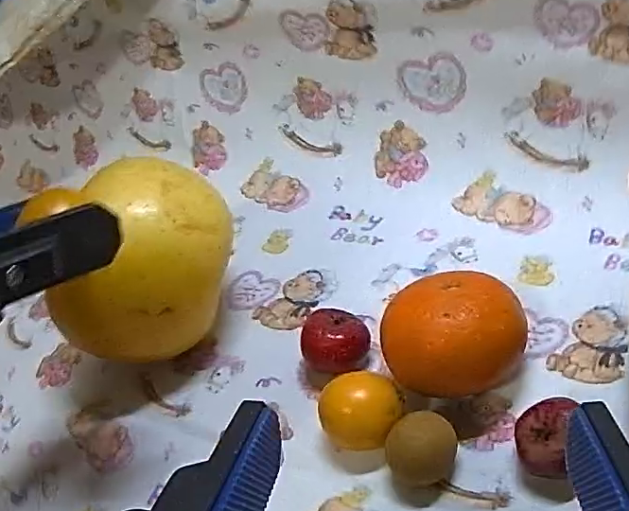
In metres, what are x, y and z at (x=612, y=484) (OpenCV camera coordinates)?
(0.047, 0.038, 0.080)

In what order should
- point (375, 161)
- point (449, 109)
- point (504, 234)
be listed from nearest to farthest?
1. point (504, 234)
2. point (449, 109)
3. point (375, 161)

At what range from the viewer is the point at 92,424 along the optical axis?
0.245 meters

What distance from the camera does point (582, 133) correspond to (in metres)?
0.246

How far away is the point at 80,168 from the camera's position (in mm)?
437

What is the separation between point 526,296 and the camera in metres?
0.224

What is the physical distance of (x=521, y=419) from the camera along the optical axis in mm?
167

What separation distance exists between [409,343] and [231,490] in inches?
4.12

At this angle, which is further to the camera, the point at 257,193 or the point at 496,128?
the point at 257,193

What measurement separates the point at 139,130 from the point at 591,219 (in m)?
0.299

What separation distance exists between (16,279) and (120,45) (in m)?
0.269

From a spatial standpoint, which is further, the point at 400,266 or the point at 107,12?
the point at 107,12

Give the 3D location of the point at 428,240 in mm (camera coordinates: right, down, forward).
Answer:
(53, -7, 267)

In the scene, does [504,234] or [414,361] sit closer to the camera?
[414,361]

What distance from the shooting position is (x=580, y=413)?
0.334 feet

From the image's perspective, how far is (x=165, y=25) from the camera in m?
0.326

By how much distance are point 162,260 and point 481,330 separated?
11.7 centimetres

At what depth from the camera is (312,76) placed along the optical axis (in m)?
0.305

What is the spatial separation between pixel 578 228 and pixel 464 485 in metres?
0.133

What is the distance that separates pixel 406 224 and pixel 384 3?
0.108m

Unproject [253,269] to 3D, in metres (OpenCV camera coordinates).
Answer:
(-0.030, 0.007, 0.291)

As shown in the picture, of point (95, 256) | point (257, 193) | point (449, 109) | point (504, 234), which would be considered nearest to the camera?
point (95, 256)

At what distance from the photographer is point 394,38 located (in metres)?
0.267
